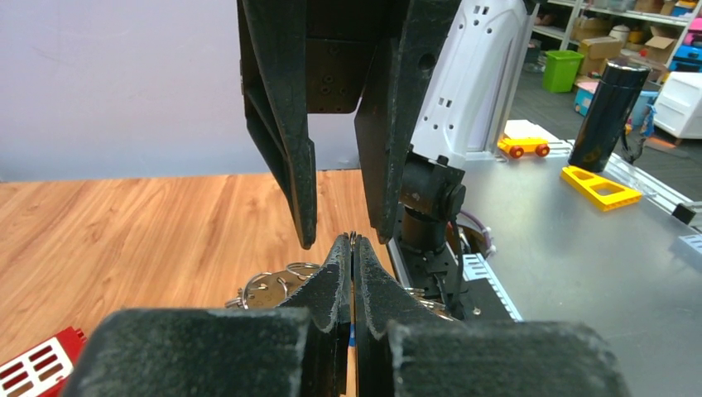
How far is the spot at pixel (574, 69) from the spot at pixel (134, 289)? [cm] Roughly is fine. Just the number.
404

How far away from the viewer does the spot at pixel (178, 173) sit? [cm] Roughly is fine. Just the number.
74

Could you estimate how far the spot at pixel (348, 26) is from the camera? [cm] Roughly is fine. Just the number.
15

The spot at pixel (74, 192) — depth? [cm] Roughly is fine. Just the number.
61

